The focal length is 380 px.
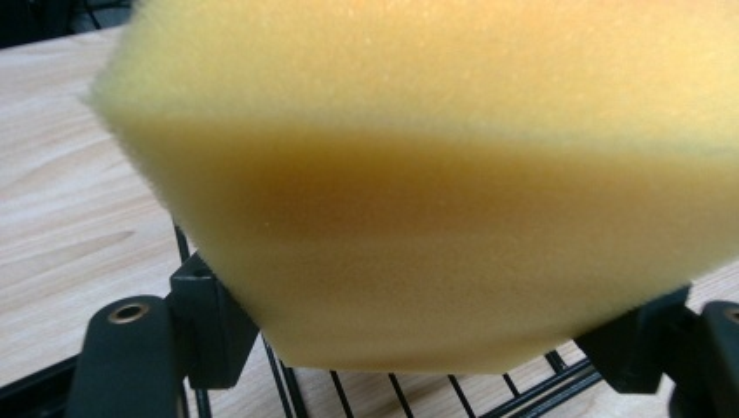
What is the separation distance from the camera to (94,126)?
0.22m

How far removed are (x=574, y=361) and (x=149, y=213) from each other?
0.701ft

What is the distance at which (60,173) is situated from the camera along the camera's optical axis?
0.670 ft

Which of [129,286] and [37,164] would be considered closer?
[129,286]

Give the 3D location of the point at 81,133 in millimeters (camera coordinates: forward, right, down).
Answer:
(219, -169, -45)

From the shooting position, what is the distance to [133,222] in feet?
0.63

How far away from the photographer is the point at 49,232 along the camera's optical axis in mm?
187

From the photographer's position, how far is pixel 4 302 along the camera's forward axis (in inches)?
6.65

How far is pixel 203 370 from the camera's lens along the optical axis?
2.92 inches

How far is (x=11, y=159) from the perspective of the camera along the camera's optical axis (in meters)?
0.21

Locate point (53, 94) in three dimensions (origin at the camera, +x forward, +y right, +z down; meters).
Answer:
(0.234, -0.197, -0.071)

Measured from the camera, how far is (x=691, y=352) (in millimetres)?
64

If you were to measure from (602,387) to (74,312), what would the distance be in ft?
0.76

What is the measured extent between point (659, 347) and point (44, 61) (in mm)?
346

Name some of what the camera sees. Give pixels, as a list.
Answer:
- yellow sponge (419, 201)

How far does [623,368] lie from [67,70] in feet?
1.06

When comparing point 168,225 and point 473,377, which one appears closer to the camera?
point 473,377

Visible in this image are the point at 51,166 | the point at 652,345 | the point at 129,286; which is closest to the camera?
the point at 652,345
